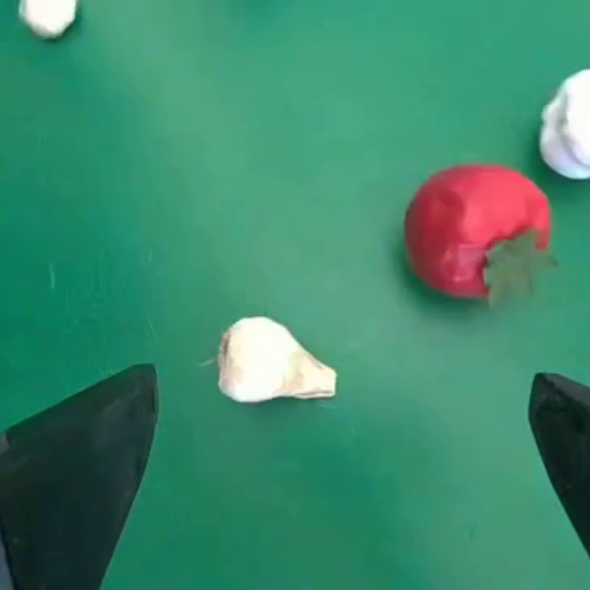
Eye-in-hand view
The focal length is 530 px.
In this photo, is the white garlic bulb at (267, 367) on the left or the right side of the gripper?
Left
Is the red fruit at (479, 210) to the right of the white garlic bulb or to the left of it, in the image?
Right
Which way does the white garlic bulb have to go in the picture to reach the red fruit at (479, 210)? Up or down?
Up
